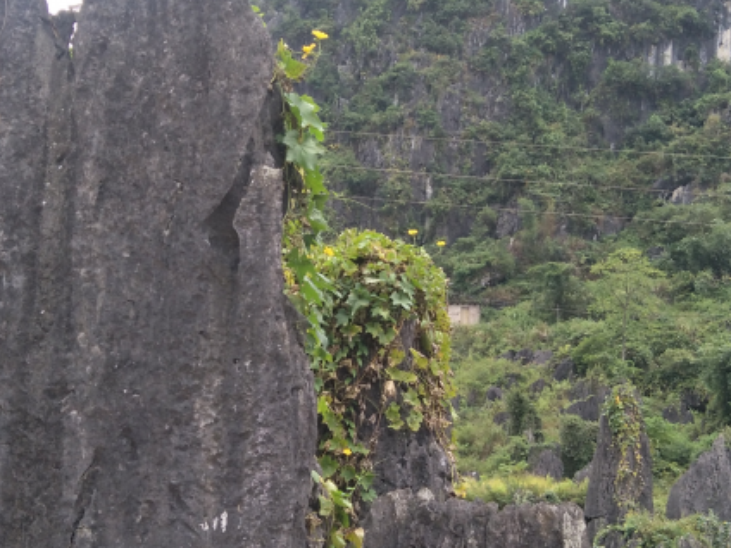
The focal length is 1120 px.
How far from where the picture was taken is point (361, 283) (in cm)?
654

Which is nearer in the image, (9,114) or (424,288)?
(9,114)

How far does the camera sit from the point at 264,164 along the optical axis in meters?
4.28

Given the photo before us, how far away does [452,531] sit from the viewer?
541 cm

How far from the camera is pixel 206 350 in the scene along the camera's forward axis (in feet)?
13.5

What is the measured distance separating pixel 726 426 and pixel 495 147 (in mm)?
41945

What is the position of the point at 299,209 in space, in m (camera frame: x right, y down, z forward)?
(-0.28, -0.27, 4.77)

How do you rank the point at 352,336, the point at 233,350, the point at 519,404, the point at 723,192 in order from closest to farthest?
1. the point at 233,350
2. the point at 352,336
3. the point at 519,404
4. the point at 723,192

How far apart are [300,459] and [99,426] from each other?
0.75m

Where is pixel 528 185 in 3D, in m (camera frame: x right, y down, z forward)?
(10.04, -5.44, 69.59)

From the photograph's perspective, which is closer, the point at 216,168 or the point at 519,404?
the point at 216,168

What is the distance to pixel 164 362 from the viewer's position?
4098mm

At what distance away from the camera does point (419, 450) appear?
695cm

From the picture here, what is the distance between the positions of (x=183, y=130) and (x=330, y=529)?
197 centimetres

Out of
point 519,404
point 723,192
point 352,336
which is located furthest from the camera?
point 723,192

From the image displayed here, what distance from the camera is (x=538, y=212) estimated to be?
6531 centimetres

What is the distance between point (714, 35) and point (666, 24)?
3785mm

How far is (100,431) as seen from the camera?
406 centimetres

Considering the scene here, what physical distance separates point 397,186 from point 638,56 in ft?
71.9

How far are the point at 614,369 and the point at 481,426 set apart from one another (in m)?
8.04

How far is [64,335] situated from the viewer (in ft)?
13.6

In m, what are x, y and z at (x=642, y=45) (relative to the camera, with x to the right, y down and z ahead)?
(19.61, -16.14, 80.55)

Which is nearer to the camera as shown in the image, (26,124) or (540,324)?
(26,124)
